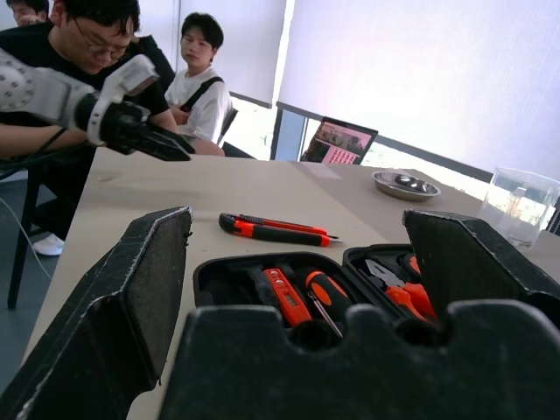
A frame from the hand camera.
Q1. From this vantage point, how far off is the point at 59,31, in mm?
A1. The depth is 826 mm.

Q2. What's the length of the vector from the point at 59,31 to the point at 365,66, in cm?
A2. Roughly 95.8 cm in a straight line.

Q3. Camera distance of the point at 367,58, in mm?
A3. Somewhere near 1251 mm.

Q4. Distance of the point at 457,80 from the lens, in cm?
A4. The depth is 97.1 cm.

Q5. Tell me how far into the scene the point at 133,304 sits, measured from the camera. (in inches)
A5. Maybe 2.4 in.

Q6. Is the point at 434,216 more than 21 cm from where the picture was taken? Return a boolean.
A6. false

